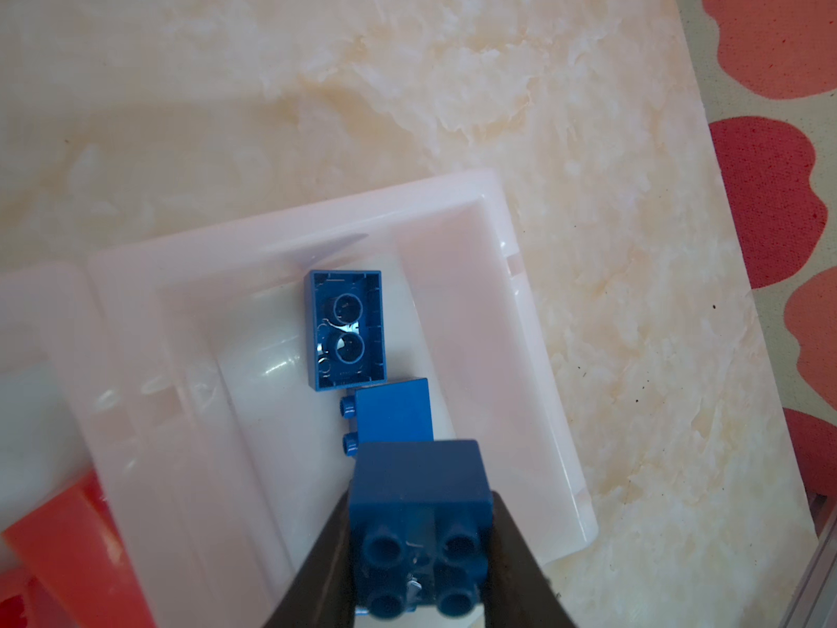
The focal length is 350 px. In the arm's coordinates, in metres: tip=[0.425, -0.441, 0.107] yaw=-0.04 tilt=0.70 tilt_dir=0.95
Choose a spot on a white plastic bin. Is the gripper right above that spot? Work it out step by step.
White plastic bin: pixel (549, 381)
Where the gripper would land: (415, 510)
Error right in the picture ≈ 0.062 m
Error up in the picture ≈ 0.027 m
Picture right, in the arm's axes = (cos(yaw), sin(yaw)) = (cos(-0.04), sin(-0.04)) = (0.999, -0.040)
Picture up, in the arm's axes = (-sin(yaw), cos(yaw)) = (0.040, 0.999)
Move = error right × picture right + error up × picture up = 0.062 × (0.999, -0.040) + 0.027 × (0.040, 0.999) = (0.063, 0.024) m
Goal = tip + move = (0.425, -0.441) + (0.063, 0.024) = (0.488, -0.417) m
Length of the move = √(0.063² + 0.024²) = 0.067 m
Lined up (within 0.02 m)? 0.067 ≥ 0.02, so no
